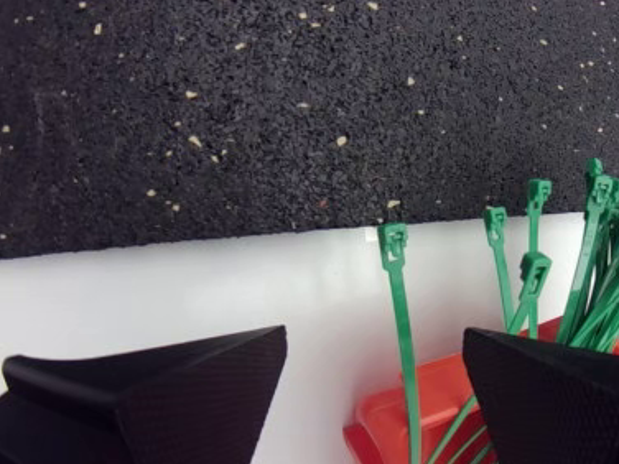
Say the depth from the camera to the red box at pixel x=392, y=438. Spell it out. twelve centimetres
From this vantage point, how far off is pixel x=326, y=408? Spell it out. nineteen centimetres
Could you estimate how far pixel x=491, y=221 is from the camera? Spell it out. thirteen centimetres
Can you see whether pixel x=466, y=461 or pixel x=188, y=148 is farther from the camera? pixel x=466, y=461
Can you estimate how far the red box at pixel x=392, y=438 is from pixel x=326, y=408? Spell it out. eight centimetres
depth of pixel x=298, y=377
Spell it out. nineteen centimetres
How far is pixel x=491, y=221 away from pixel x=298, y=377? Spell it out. twelve centimetres
